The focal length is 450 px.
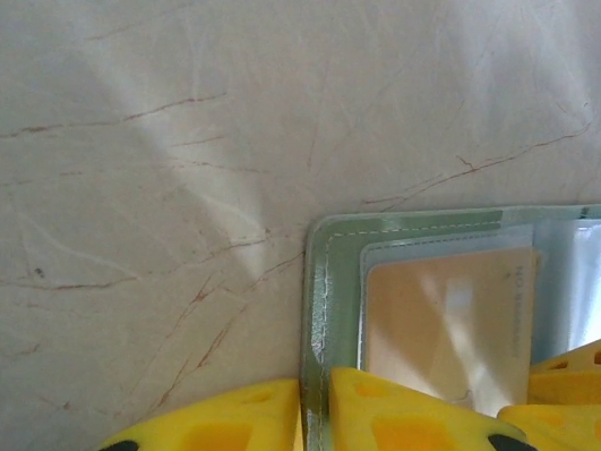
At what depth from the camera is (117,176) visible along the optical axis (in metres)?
0.07

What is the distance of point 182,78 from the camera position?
70 mm

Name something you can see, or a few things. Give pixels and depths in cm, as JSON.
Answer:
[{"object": "card holder", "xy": [334, 233], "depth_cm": 8.9}]

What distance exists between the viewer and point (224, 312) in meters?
0.08

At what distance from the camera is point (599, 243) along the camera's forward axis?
5.62 inches

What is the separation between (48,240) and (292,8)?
0.182ft

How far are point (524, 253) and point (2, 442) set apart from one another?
0.398 ft

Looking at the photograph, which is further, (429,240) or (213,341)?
(429,240)

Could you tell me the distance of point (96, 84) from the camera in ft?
0.21

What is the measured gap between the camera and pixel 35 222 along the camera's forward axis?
6.2 centimetres

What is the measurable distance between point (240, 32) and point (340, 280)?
0.165 ft

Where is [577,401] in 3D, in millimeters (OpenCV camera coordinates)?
(75, 48, 118)

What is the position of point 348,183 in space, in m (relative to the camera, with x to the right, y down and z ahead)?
(0.010, -0.009, 0.091)

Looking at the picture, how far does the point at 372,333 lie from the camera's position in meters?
0.10

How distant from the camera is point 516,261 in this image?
0.12 m

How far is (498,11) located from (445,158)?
40 mm

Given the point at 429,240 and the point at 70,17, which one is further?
the point at 429,240
